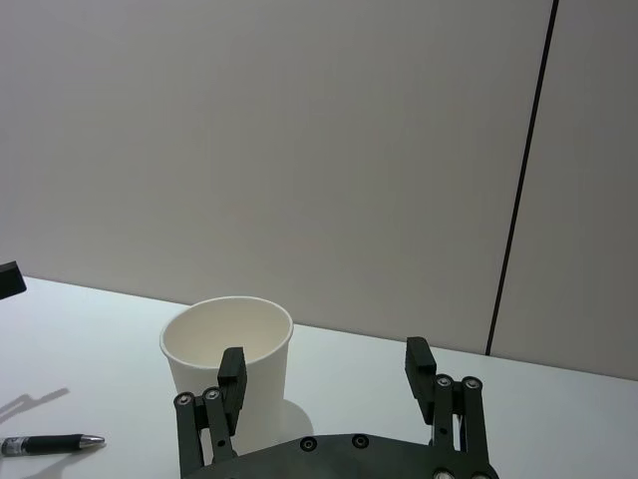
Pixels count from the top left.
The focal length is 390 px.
What's the depth of the surface at (296, 229) in this frame?
Answer:
17.5 inches
What's the depth of the surface at (244, 137) in this frame?
Answer:
16.7 inches
What's the depth of the surface at (625, 110) in this frame?
Answer:
12.8 inches
What's the depth of the surface at (569, 214) in this frame?
Answer:
14.3 inches
What's the depth of the surface at (136, 116) in this frame?
Answer:
17.7 inches
What's the depth of the surface at (261, 121) in this frame?
Answer:
16.3 inches
What distance separates the surface at (503, 324) from the camera?
Answer:
16.4 inches
Let me check the distance from the surface at (136, 116) to the surface at (569, 214).
Answer:
18.4 inches
